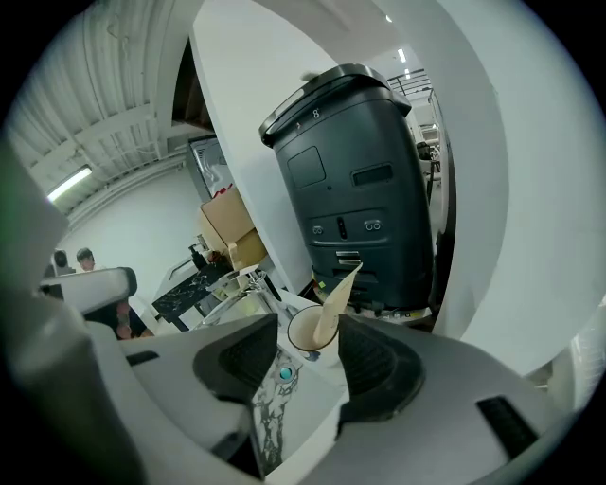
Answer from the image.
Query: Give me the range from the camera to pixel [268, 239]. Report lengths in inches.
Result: 30.7 inches
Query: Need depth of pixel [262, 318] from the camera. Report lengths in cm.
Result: 8.7 centimeters
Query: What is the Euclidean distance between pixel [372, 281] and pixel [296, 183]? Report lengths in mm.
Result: 512 millimeters
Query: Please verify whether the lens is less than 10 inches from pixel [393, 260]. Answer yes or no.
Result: no
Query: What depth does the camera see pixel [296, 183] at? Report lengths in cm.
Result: 55.1 centimeters
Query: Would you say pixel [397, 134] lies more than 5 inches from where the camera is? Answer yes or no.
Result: yes
